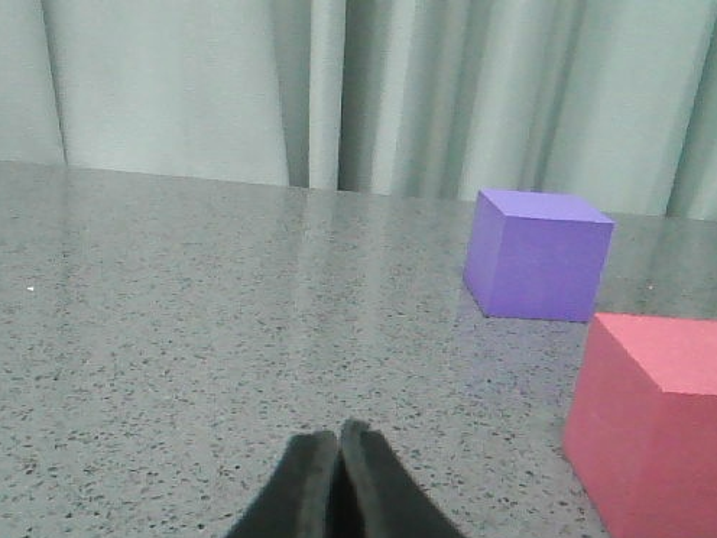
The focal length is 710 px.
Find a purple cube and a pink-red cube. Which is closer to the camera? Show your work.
Purple cube: pixel (538, 246), depth: about 38.6 cm
Pink-red cube: pixel (683, 423), depth: about 21.6 cm
Compare the depths: 21.6 < 38.6
Answer: pink-red cube
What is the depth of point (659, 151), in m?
0.637
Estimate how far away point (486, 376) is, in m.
0.336
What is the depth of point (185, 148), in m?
0.625
